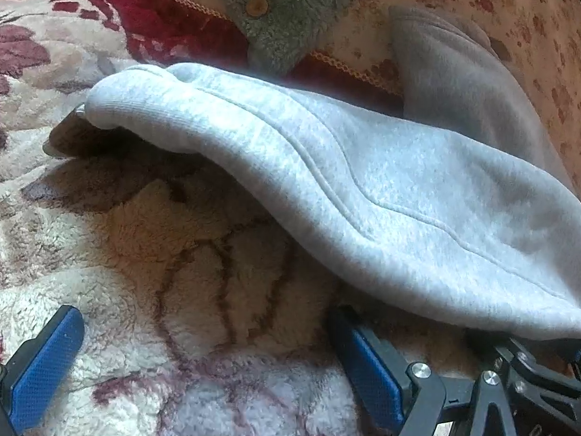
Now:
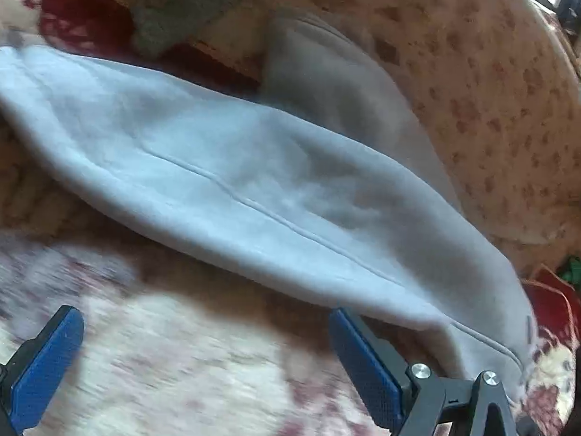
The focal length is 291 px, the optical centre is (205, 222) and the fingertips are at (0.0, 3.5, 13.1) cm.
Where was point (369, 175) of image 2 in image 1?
[539, 195]
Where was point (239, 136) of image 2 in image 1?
[441, 170]
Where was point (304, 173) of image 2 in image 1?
[493, 203]
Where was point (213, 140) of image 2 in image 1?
[422, 178]
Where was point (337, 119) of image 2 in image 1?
[492, 134]
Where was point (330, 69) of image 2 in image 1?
[475, 78]
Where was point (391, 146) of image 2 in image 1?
[539, 157]
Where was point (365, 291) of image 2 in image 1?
[559, 317]
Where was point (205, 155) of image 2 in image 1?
[424, 198]
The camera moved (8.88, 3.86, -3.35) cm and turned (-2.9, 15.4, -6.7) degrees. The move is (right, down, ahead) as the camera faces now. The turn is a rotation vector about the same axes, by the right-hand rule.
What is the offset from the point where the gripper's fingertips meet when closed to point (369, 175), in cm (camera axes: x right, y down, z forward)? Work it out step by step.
In image 1: (539, 195)
Lens distortion: too large to triangulate
Estimated depth ≈ 19.4 cm
Right of the camera ≈ 12.5 cm
Down from the camera ≈ -3.5 cm
From the fingertips = (right, down, depth) - fingertips = (12.5, -3.5, 19.4) - (0.0, 3.5, 13.1) = (12.5, -7.0, 6.3) cm
If I closed now, would that point be between the fingertips? no
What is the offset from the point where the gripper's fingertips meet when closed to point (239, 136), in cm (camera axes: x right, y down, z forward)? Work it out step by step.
In image 1: (441, 170)
Lens distortion: too large to triangulate
Estimated depth ≈ 20.6 cm
Right of the camera ≈ 2.4 cm
Down from the camera ≈ -6.3 cm
From the fingertips = (right, down, depth) - fingertips = (2.4, -6.3, 20.6) - (0.0, 3.5, 13.1) = (2.4, -9.8, 7.5) cm
If I closed now, would that point be between the fingertips? no
